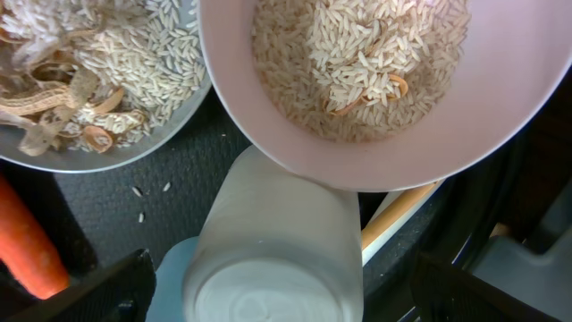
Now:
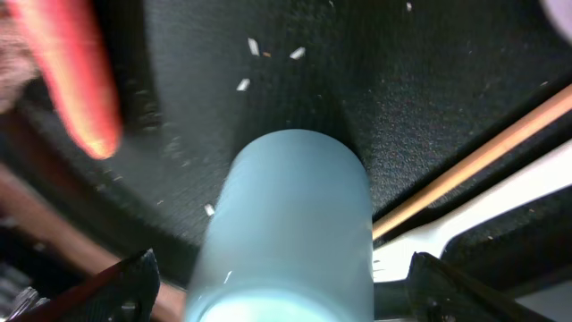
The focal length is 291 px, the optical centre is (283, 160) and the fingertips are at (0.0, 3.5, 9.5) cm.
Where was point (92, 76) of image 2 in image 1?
[30, 249]
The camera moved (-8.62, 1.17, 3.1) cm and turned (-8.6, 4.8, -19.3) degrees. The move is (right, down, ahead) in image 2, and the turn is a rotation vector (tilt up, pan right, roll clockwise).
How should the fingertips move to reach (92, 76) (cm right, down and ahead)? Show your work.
Same point in image 1: (30, 249)
Lens distortion: small
Without the rotation = (30, 249) rotated by (8.6, -4.8, 19.3) degrees = (-22, 111)
Shift in x = -22 - 92 = -114 px
Pixels from centre = -22 - 283 = -305 px
Depth = (focal length × move right - pixels from centre × move ahead) / shift = (291 × (-8.62) - (-305) × 3.1) / (-114) = (-2508.42 - (-945.5)) / (-114) = -1562.92 / (-114) = 13.7 cm
Right of the camera = (x - centre x) × depth / focal length = (92 - 283) × 13.7 / 291 = -9.0 cm
Down from the camera = (y - centre y) × depth / focal length = (76 - 160) × 13.7 / 291 = -4.0 cm
From the fingertips = (right, down, depth) - fingertips = (-9.0, -4.0, 13.7) - (0.0, 3.5, 9.5) = (-9.0, -7.5, 4.2) cm
Is that point where the fingertips would close? no
